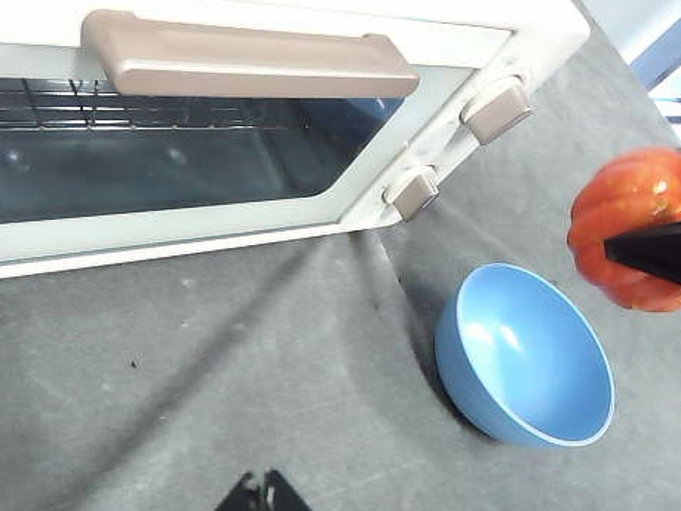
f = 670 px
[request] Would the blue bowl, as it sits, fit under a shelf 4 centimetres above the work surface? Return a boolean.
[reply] False
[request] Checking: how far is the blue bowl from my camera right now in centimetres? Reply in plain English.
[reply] Its depth is about 52.8 centimetres.
